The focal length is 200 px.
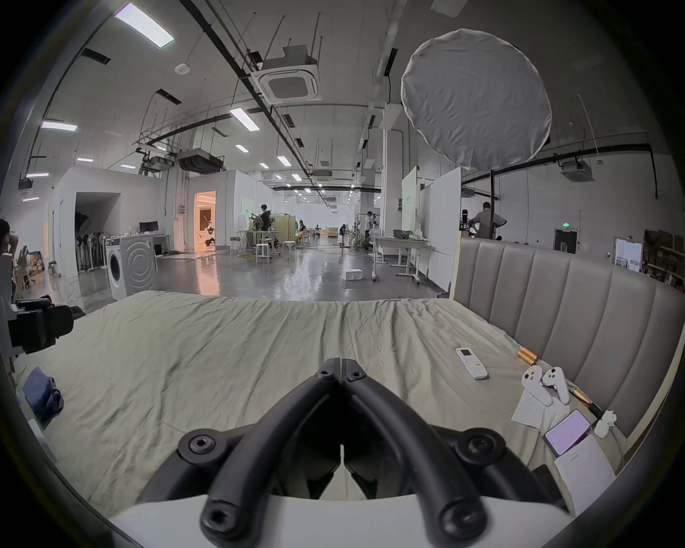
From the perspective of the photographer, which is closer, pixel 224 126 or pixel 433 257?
pixel 433 257

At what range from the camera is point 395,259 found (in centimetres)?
543.9

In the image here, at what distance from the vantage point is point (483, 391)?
0.36m

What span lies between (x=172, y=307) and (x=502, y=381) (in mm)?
1308

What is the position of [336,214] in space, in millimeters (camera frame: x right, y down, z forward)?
(-232, -2199, 7292)

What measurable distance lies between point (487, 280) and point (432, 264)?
2.61 metres

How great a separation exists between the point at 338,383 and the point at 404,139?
6928 millimetres

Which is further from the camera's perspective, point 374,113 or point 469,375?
point 374,113

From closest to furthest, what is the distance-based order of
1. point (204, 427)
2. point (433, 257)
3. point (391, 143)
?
point (204, 427), point (433, 257), point (391, 143)

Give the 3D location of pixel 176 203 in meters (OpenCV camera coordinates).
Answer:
(-5.973, -2.555, 5.363)

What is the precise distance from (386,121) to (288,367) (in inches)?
201.42

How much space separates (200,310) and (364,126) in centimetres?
686.1

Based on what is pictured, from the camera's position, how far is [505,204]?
6.68 metres

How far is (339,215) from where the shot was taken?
7.31 meters

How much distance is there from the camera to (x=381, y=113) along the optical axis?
16.566ft

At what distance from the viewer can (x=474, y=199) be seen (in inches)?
307.12

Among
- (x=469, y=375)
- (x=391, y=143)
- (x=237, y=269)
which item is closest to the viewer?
(x=469, y=375)

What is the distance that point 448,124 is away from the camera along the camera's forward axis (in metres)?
0.82

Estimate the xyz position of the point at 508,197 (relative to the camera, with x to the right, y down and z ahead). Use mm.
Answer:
(7111, -3279, 6352)

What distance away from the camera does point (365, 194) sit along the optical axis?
7.12 m

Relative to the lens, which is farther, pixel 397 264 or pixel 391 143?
pixel 391 143

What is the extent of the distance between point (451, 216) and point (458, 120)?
1948 mm

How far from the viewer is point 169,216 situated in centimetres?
526.7
